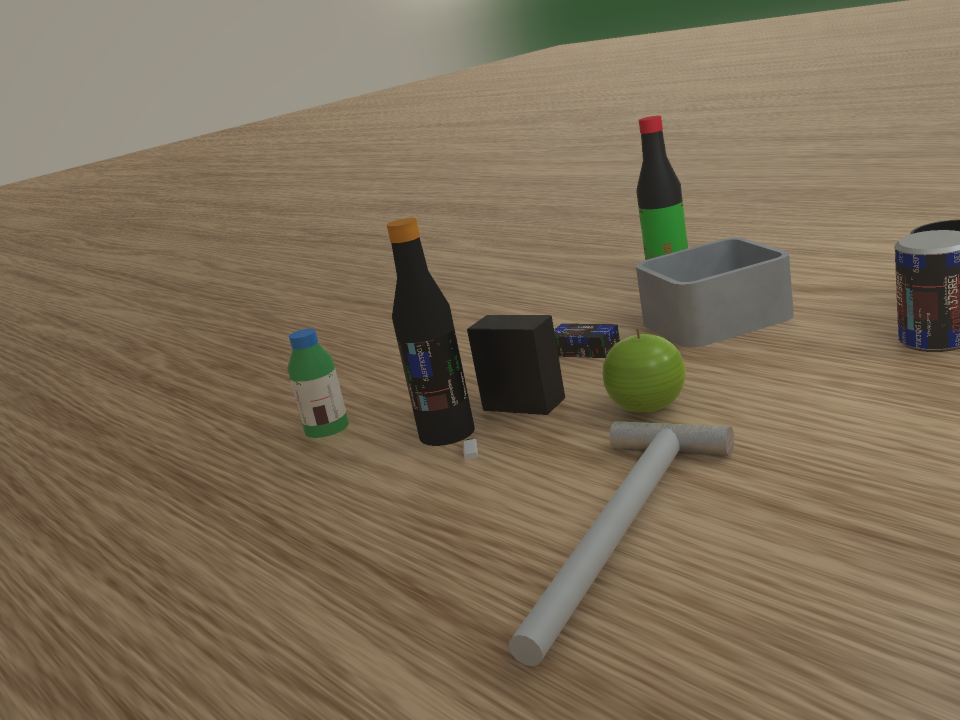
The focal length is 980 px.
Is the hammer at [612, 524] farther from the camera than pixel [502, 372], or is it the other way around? pixel [502, 372]
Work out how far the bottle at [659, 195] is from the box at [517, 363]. 0.41 m
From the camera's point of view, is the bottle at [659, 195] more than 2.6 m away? no
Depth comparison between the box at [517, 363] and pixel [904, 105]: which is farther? pixel [904, 105]
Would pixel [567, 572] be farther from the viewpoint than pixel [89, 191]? no
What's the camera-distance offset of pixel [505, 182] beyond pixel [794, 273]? 1.03 m
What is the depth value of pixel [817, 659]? 0.62 m
